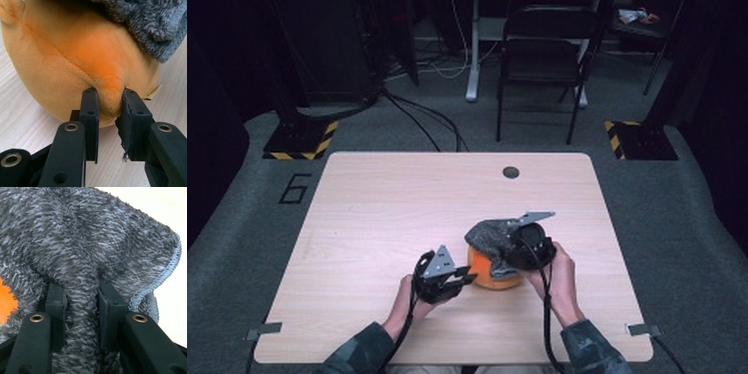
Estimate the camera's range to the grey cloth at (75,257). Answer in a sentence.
From where the picture was taken, the grey cloth at (75,257) is about 8.5 cm away.

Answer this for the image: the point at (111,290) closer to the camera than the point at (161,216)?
Yes

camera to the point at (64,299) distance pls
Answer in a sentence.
The point at (64,299) lies at roughly 7.7 cm from the camera.

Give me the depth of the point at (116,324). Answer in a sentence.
Along the camera's viewing axis, the point at (116,324) is 7.8 cm out.

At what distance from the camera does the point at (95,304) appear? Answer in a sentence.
From the look of it, the point at (95,304) is 8.6 cm from the camera.

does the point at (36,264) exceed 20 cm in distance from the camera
No

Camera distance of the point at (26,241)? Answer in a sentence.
Along the camera's viewing axis, the point at (26,241) is 7.8 cm out.

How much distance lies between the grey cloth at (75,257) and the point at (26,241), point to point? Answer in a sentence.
The direct distance between the grey cloth at (75,257) and the point at (26,241) works out to 2.5 cm.

